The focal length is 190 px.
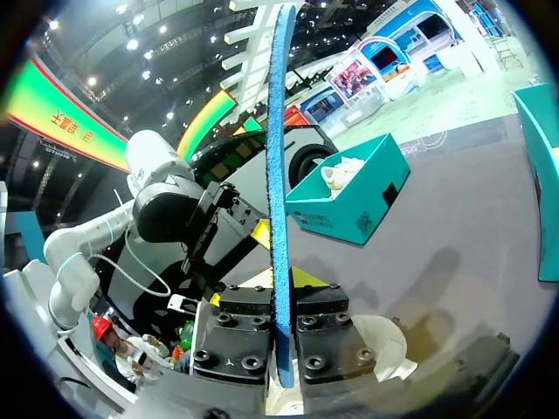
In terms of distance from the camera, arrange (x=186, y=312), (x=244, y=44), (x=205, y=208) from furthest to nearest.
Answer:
(x=244, y=44), (x=186, y=312), (x=205, y=208)

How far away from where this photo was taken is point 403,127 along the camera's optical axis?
284.6 centimetres

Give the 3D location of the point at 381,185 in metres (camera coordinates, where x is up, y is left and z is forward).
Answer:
(0.039, -0.247, 0.413)

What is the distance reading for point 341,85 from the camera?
573.6cm

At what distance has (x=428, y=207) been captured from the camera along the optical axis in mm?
312

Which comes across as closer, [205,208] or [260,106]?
[205,208]

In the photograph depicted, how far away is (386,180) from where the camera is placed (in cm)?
42.0

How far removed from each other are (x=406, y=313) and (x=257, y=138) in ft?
9.07

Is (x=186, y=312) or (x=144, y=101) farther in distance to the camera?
(x=144, y=101)

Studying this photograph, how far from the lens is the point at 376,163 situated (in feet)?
1.34

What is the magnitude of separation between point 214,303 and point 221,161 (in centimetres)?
268.8

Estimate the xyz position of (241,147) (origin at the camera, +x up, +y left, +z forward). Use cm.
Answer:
(80.0, 60.3, 266.3)

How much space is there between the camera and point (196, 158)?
236.6 centimetres

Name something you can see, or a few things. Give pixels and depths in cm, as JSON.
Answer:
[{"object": "insole", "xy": [279, 175], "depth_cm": 7.2}]

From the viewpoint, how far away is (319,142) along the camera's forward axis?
2.96 m

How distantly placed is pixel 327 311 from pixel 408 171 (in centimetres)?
54.5

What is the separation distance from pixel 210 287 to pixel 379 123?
5.10 meters

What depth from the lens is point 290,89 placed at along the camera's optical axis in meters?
6.85
